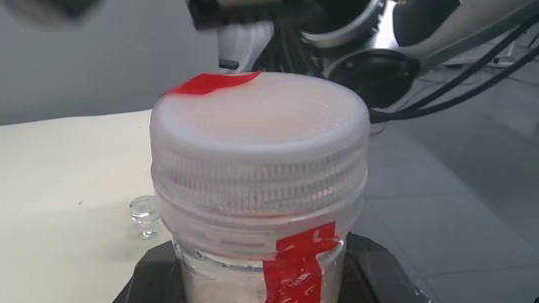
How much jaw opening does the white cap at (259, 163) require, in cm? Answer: 3.5
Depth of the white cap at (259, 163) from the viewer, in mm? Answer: 56
